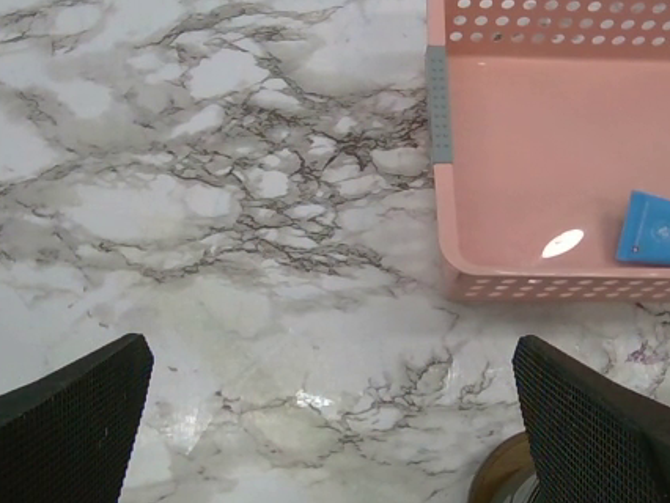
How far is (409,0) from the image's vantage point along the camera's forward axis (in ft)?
1.593

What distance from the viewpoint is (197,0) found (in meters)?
0.486

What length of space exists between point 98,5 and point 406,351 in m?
0.354

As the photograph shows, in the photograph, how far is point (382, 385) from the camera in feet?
1.250

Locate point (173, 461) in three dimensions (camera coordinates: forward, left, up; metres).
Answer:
(0.367, 0.096, -0.125)

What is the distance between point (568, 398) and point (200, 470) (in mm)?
301

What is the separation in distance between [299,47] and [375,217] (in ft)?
0.491

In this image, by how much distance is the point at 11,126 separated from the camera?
44.8 cm

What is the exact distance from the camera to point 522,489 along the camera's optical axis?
269 mm

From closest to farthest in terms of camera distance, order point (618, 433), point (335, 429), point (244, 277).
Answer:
point (618, 433) → point (335, 429) → point (244, 277)

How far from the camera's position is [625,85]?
45.4 centimetres

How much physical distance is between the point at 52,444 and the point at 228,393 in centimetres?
28.4

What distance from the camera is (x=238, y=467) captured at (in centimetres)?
36.5

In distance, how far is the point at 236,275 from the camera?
40.7 cm

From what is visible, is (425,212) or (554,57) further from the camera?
(554,57)

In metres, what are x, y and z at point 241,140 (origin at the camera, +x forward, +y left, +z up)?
(0.443, 0.066, 0.078)

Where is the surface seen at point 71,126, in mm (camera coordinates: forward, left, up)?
(448, 188, 89)

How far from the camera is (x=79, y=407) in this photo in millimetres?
112

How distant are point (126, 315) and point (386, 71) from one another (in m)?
0.253

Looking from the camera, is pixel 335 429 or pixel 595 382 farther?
pixel 335 429

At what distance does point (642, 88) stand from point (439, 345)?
0.252 meters

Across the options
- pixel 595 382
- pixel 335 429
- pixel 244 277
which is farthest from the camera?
pixel 244 277

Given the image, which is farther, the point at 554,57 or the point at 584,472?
the point at 554,57
